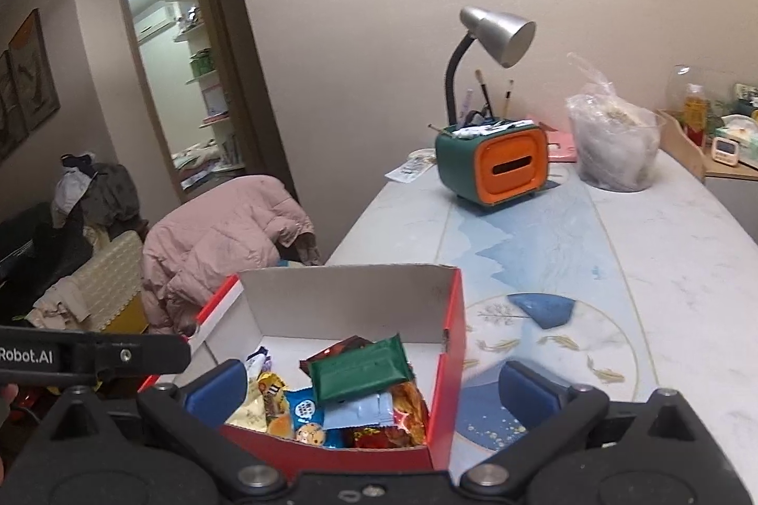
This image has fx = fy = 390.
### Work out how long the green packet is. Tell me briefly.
At its longest, the green packet measures roughly 8.3 cm.

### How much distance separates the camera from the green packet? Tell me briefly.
The range from the camera to the green packet is 31.4 cm.

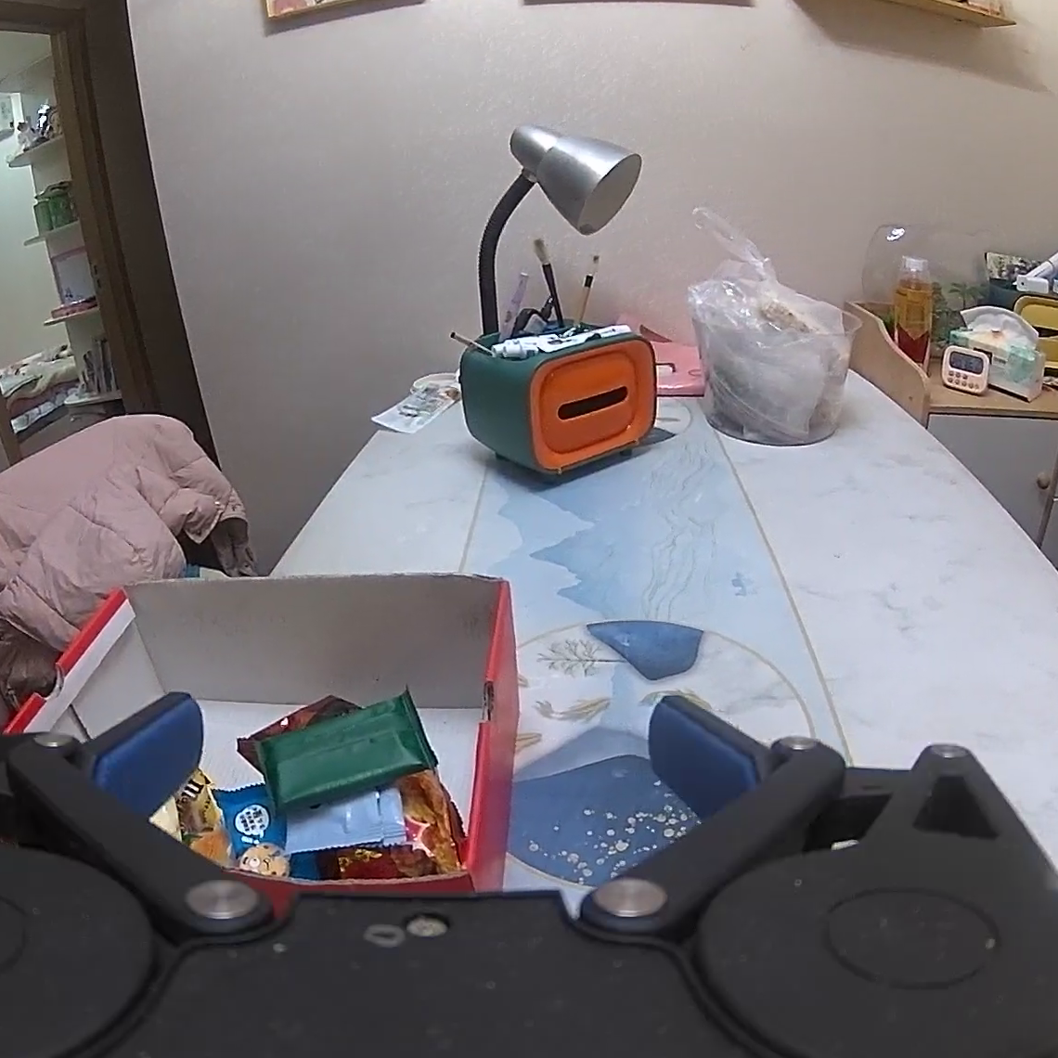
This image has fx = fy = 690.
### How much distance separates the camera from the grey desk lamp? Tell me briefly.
The range from the camera to the grey desk lamp is 77.3 cm.

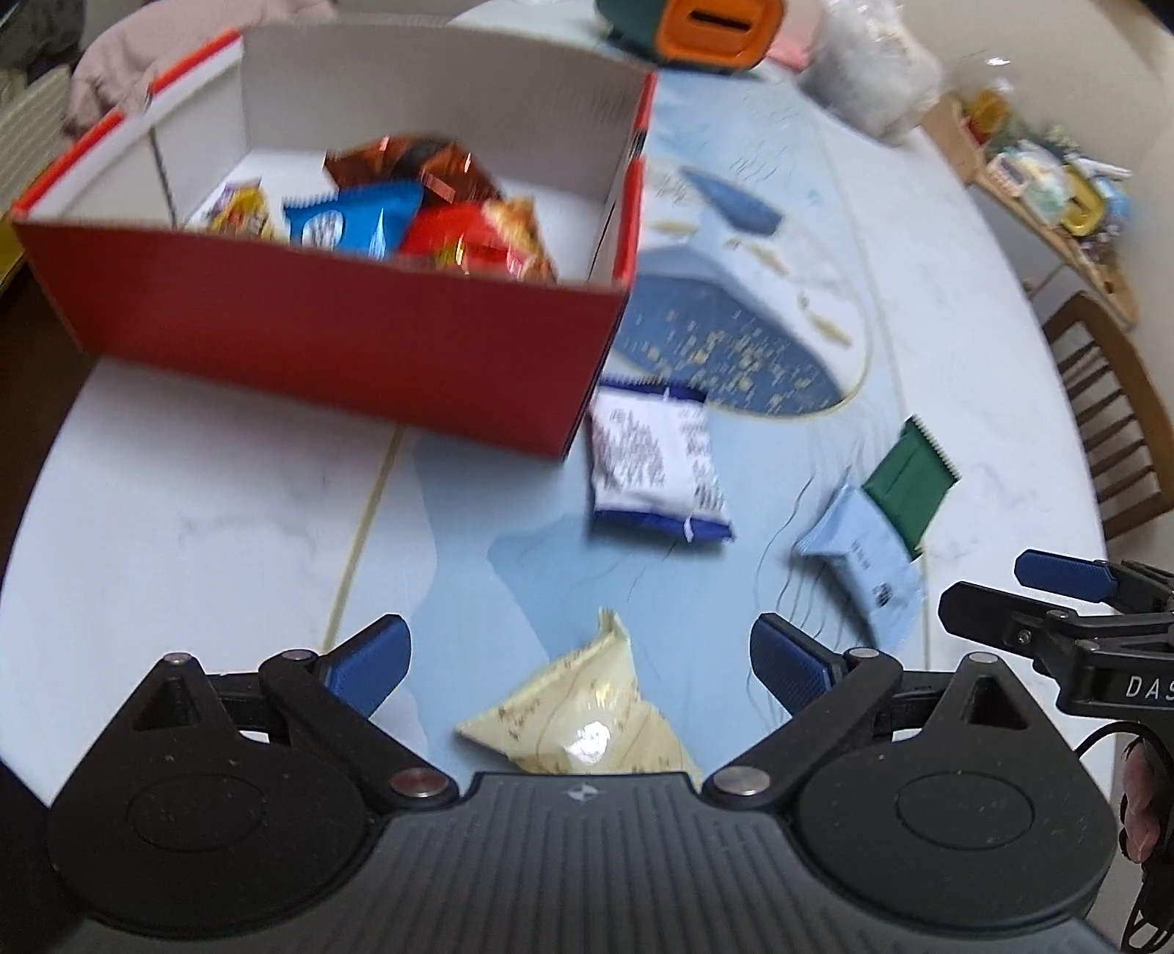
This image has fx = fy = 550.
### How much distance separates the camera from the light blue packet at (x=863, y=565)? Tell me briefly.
The range from the camera to the light blue packet at (x=863, y=565) is 23.3 cm.

